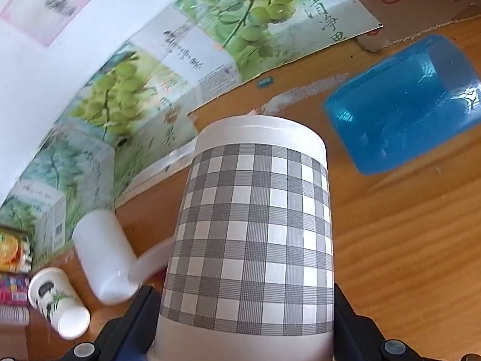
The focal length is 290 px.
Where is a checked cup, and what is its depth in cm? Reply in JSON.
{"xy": [251, 238], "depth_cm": 8.0}
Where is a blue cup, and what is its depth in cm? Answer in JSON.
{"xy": [403, 109], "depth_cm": 14.6}
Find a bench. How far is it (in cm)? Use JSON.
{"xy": [475, 257], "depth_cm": 14.6}
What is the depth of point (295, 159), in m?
0.090
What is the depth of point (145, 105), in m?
0.332
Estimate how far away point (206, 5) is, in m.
0.224
